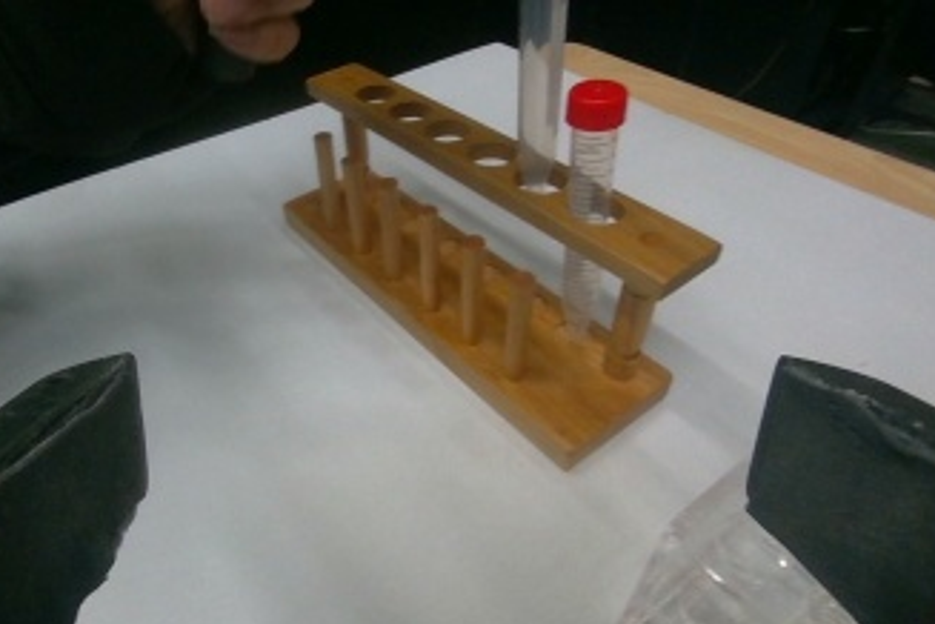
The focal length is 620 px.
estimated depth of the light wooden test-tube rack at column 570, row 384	27.5 cm
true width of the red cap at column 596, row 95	1.8 cm
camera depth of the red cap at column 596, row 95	21.6 cm
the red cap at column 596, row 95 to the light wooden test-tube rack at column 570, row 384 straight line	12.1 cm
